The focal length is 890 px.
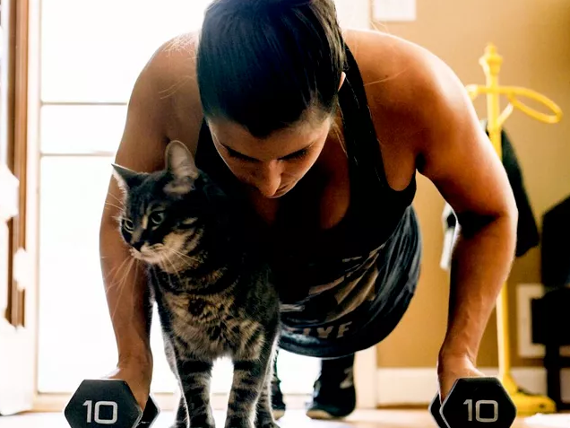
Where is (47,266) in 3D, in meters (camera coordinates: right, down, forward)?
(-0.86, 0.19, 3.26)

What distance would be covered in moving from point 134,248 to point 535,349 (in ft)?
6.70

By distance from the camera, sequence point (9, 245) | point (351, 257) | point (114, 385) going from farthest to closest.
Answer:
point (9, 245) → point (351, 257) → point (114, 385)

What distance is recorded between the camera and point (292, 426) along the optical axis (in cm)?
177

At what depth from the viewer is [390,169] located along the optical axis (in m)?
1.26

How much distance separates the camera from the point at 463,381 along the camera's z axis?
3.61ft

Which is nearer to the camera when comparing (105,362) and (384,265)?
(384,265)

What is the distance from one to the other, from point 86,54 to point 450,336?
241cm

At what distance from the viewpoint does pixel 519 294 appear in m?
2.93

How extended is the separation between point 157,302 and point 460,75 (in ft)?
6.70

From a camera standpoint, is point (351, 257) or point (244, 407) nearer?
point (244, 407)

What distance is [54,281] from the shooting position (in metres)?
3.26

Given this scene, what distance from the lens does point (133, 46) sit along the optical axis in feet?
10.9

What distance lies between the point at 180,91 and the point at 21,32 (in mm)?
2021

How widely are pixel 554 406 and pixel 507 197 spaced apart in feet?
4.58

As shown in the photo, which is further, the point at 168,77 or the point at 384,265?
the point at 384,265

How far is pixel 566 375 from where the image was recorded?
9.49 feet

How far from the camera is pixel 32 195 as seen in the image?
313 centimetres

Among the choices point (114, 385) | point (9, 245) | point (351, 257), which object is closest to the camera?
point (114, 385)

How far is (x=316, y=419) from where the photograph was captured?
2117 millimetres

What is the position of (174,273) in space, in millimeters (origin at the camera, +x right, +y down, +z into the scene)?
(-148, 79, 1201)

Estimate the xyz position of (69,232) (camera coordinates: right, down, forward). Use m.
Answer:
(-0.78, 0.07, 3.27)

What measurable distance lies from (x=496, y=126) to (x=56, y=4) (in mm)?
1734
